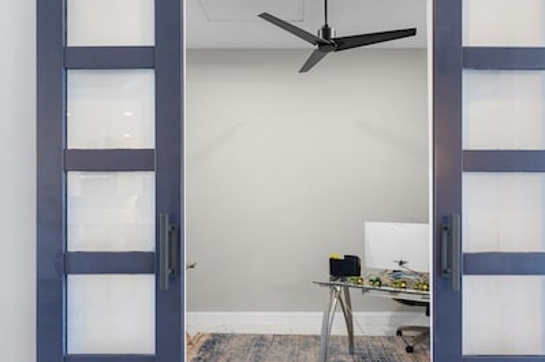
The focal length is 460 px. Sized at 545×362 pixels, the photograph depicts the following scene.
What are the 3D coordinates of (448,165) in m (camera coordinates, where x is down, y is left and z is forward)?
(-0.06, -0.69, 1.73)

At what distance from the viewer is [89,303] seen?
192cm

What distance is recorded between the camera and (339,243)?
456 centimetres

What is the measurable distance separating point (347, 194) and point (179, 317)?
9.88 feet

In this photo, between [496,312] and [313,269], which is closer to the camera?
[496,312]

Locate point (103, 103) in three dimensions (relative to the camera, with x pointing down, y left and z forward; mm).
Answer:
(-304, 661, 1955)

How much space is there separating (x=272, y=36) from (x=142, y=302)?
10.3 feet

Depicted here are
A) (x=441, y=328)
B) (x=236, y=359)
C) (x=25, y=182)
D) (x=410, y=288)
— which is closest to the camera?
(x=441, y=328)

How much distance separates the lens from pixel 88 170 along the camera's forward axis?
6.26ft

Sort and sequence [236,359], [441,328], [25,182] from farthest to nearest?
[236,359] → [25,182] → [441,328]

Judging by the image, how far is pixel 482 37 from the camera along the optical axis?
178 cm

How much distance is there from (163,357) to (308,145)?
3.12 m

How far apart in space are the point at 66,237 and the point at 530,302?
6.12ft

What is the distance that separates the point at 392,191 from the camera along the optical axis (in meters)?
4.52

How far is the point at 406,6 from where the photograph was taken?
12.1 ft

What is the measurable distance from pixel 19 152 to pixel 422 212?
3.54m

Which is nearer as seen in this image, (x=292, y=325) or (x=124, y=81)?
(x=124, y=81)

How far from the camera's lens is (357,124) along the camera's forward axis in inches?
181

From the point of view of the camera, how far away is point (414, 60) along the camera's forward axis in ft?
15.0

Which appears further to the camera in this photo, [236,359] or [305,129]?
[305,129]

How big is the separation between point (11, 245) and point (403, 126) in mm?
3569

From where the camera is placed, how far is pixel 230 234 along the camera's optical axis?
4699mm

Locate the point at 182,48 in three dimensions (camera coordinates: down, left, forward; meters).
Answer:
(-0.51, 0.34, 1.90)
